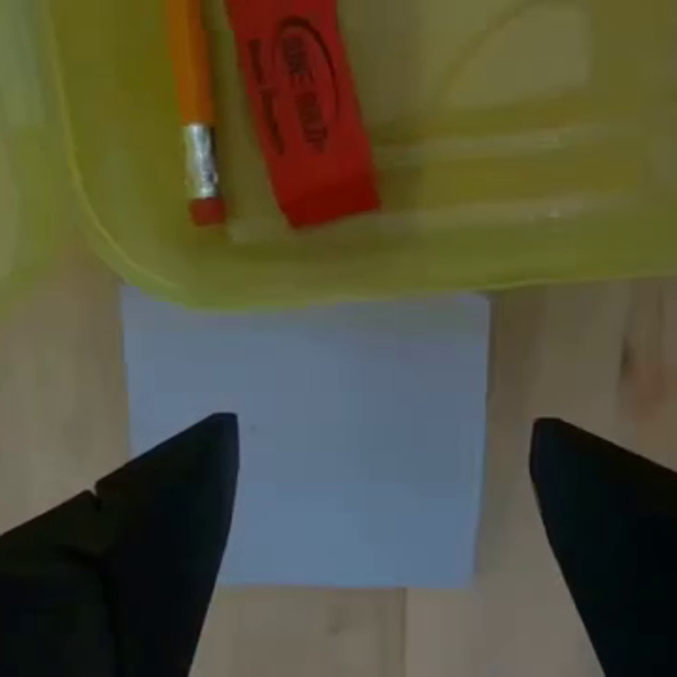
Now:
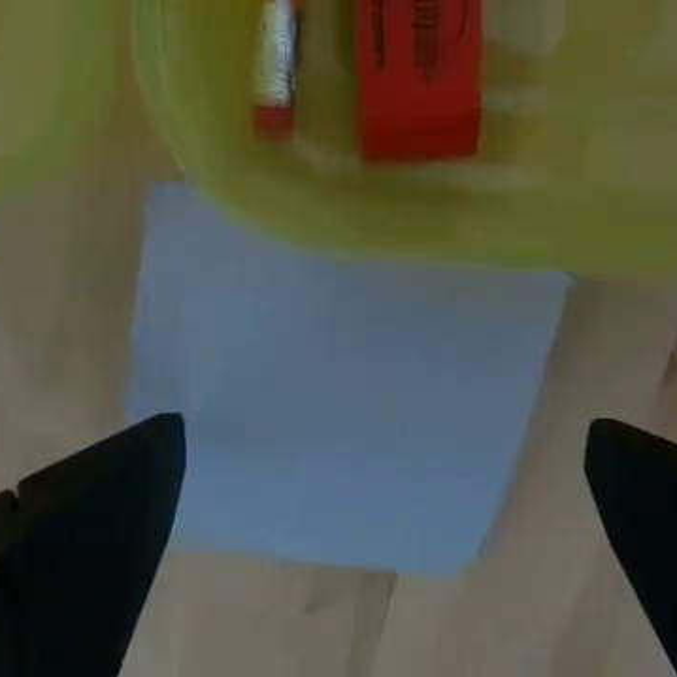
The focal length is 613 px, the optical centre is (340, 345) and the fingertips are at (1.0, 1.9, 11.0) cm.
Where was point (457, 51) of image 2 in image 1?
[339, 127]
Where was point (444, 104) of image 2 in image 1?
[340, 170]
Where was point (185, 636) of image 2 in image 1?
[231, 666]
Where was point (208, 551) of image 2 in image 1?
[236, 585]
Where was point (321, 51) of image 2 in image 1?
[241, 154]
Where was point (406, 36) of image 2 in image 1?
[295, 124]
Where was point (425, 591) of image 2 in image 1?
[436, 603]
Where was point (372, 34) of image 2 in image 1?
[268, 129]
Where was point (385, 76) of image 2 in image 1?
[287, 158]
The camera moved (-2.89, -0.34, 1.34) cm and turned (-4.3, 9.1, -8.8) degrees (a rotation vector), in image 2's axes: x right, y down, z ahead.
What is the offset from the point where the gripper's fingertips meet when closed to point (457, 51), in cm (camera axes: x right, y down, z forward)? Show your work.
In image 1: (339, 127)
Lens distortion: small
Without the rotation = (339, 127) rotated by (4.3, -9.1, 8.8) degrees = (278, 66)
Parallax in x = 278 - 457 = -179 px
Pixels from centre = 278 - 340 = -62 px
Depth = (focal length · move right - pixels from centre · move ahead) / parallax = (613 · (-2.89) - (-62) · 1.34) / (-179) = (-1771.57 - (-83.08)) / (-179) = -1688.49 / (-179) = 9.4 cm
Right of the camera = (x - centre x) · depth / focal length = (457 - 340) · 9.4 / 613 = 1.8 cm
Down from the camera = (y - centre y) · depth / focal length = (51 - 345) · 9.4 / 613 = -4.5 cm
From the fingertips = (right, down, depth) - fingertips = (1.8, -4.5, 9.4) - (1.0, 1.9, 11.0) = (0.8, -6.4, -1.6) cm
Would closing now pinch that exact spot? no
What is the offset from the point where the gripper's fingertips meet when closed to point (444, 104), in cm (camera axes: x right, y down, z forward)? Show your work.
In image 1: (340, 170)
Lens distortion: small
Without the rotation = (340, 170) rotated by (4.3, -9.1, 8.8) degrees = (272, 112)
Parallax in x = 272 - 444 = -172 px
Pixels from centre = 272 - 340 = -68 px
Depth = (focal length · move right - pixels from centre · move ahead) / parallax = (613 · (-2.89) - (-68) · 1.34) / (-172) = (-1771.57 - (-91.12)) / (-172) = -1680.45 / (-172) = 9.8 cm
Right of the camera = (x - centre x) · depth / focal length = (444 - 340) · 9.8 / 613 = 1.7 cm
Down from the camera = (y - centre y) · depth / focal length = (104 - 345) · 9.8 / 613 = -3.9 cm
From the fingertips = (right, down, depth) - fingertips = (1.7, -3.9, 9.8) - (1.0, 1.9, 11.0) = (0.7, -5.8, -1.2) cm
Would closing now pinch that exact spot? no
